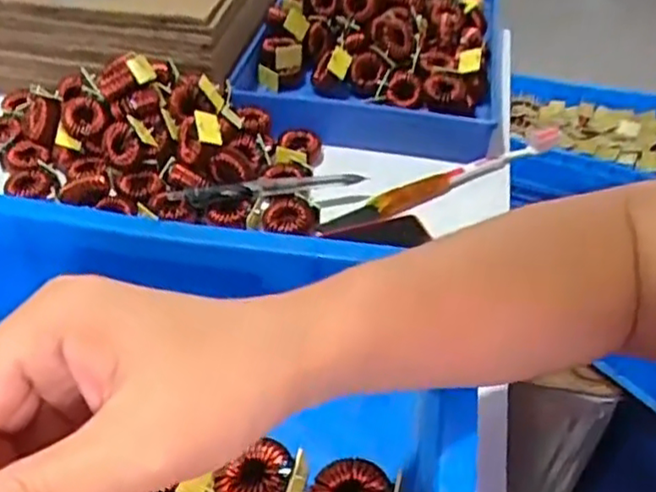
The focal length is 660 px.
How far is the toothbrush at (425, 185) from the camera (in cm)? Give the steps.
Edges: (316, 235), (560, 135)
Physical size across the view ≈ 21.3 cm
Size in the image = √((560 − 316)² + (235 − 135)²) = 264 px
Distance from the camera = focal length × physical size / size in the image = 660 × 21.3 / 264 = 53.2 cm
